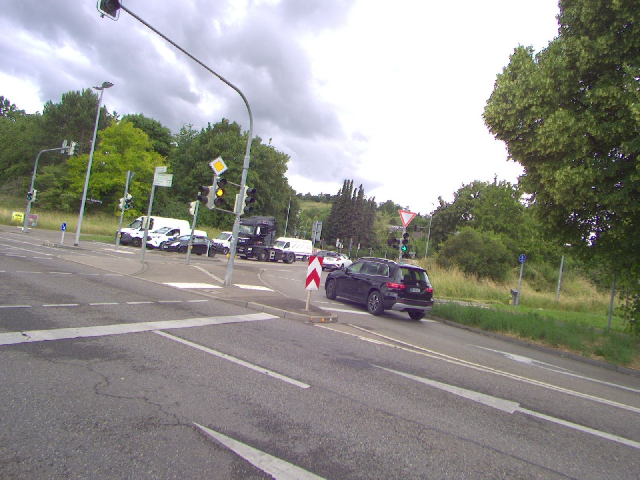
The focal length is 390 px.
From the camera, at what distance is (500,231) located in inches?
1329

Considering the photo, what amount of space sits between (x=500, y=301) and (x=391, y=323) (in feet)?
47.5

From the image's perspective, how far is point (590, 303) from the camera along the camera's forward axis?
24.3m

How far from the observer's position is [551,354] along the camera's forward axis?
9605mm

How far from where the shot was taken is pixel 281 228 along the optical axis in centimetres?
6380

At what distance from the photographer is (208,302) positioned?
30.3ft

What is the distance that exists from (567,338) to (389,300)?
15.7 ft

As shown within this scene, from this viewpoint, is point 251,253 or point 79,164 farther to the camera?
point 79,164

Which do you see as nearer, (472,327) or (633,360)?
(633,360)

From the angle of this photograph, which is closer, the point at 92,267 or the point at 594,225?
the point at 594,225

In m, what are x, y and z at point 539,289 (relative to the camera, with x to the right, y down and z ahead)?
(15.35, 3.34, 26.75)

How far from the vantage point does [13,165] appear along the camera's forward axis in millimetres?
53267

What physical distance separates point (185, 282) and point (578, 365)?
10725 mm

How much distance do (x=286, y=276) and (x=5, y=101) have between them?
60.8 meters

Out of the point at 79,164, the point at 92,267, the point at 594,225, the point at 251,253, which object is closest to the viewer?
the point at 594,225

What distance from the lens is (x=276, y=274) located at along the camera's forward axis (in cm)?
2175

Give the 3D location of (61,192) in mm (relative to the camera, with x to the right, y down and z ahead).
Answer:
(-28748, -5093, 45535)

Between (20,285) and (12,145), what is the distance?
55802 millimetres

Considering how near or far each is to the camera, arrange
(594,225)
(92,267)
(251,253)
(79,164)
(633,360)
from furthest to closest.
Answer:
1. (79,164)
2. (251,253)
3. (92,267)
4. (594,225)
5. (633,360)

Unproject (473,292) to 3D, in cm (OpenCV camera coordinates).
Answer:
(901, 296, 2263)

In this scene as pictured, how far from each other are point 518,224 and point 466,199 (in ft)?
32.2

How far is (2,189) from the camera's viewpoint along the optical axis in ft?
152

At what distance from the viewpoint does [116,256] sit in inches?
757
